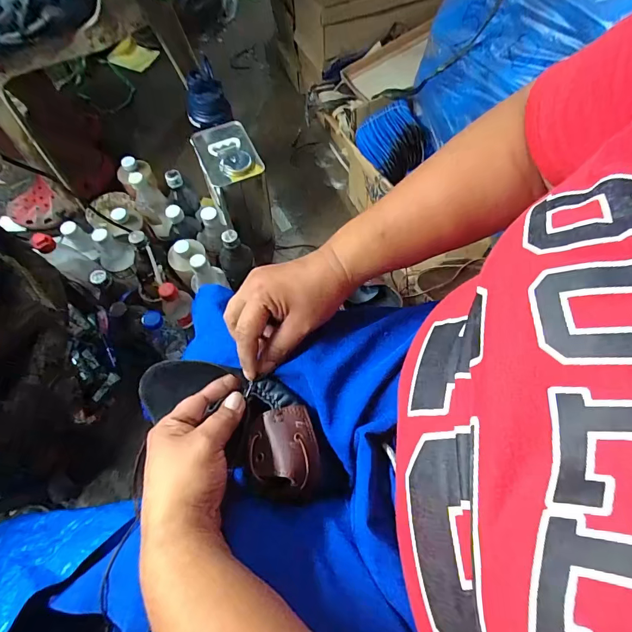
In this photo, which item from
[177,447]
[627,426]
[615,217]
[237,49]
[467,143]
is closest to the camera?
[627,426]

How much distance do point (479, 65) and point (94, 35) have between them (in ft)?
2.10

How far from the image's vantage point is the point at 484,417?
17.5cm

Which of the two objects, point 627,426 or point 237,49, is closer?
point 627,426

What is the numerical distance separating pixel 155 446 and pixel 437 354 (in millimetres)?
205

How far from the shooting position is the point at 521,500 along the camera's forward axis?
148 millimetres

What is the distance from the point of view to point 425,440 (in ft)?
0.74

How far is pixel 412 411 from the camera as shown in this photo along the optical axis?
0.803ft

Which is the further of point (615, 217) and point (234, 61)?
point (234, 61)

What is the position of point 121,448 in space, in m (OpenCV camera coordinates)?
(-0.369, 0.250, 0.728)

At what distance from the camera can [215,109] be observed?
2.529 ft

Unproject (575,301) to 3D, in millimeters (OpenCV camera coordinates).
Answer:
(106, -6, 157)

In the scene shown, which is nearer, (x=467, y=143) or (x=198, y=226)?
(x=467, y=143)

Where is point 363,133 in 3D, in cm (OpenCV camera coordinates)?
(9.3, -36.1, 76.1)

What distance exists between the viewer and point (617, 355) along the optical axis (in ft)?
0.47

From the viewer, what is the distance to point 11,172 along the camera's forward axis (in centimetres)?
100.7

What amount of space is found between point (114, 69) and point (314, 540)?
4.724 ft

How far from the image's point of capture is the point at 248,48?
3.855 ft

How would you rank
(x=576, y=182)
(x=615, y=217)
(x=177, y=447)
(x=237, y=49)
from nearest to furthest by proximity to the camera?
(x=615, y=217) < (x=576, y=182) < (x=177, y=447) < (x=237, y=49)

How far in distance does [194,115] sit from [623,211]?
803mm

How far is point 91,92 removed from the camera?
1176mm

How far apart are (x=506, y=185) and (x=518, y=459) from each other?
217mm

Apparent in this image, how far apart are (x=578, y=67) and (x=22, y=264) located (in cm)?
67.1
